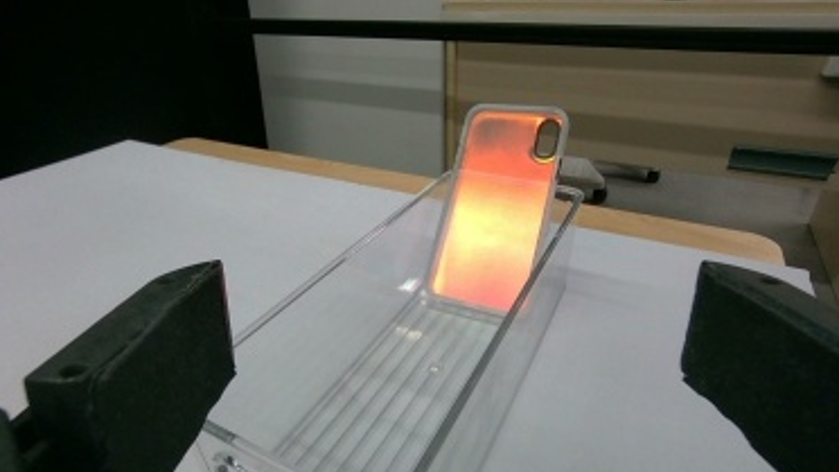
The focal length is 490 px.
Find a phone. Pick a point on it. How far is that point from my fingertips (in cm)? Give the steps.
Where the fingertips would meet: pixel (450, 275), depth ~ 11.2 cm
Phone: pixel (513, 138), depth ~ 34.7 cm
Ahead = object depth - fingertip depth = 34.7 - 11.2 = 23.5 cm
Right of the fingertips ~ 6.3 cm
Down from the fingertips ~ -8.3 cm
Distance = sqrt(ahead**2 + right**2 + down**2) = sqrt(23.5**2 + 6.3**2 + (-8.3)**2) = 25.7 cm
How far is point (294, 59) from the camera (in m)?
1.746
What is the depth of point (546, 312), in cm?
29.7
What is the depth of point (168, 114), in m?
1.599
